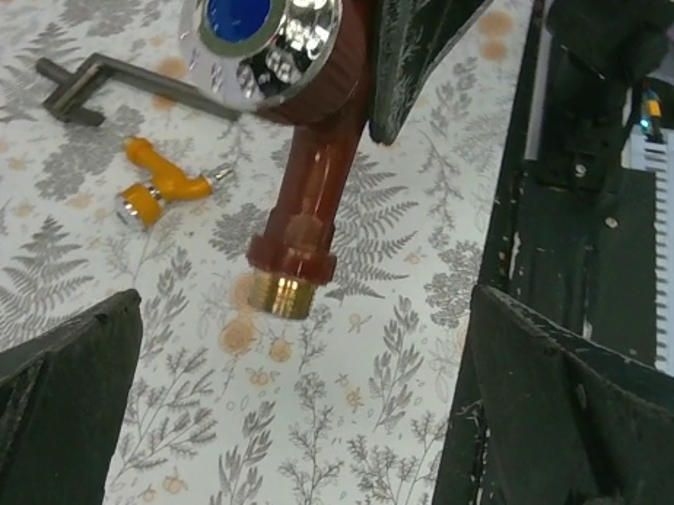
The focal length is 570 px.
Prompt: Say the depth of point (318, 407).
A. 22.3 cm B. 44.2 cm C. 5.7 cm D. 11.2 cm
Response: B.

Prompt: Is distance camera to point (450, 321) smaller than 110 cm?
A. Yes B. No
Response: A.

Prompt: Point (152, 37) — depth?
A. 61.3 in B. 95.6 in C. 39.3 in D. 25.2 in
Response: D.

